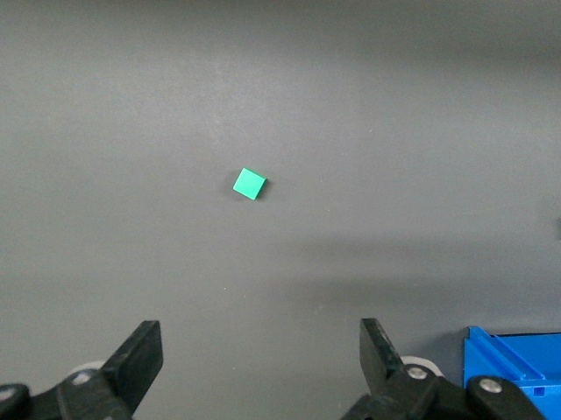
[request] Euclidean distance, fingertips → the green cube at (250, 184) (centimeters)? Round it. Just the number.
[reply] 36
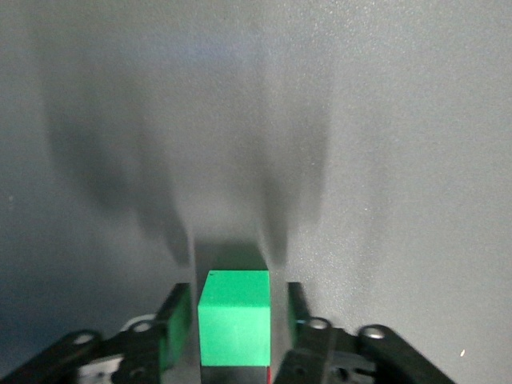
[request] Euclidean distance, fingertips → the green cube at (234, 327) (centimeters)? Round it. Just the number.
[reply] 3
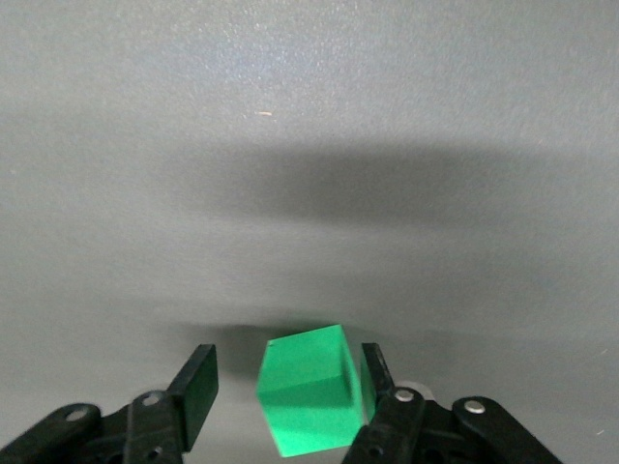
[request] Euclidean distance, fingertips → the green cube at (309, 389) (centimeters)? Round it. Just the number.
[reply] 3
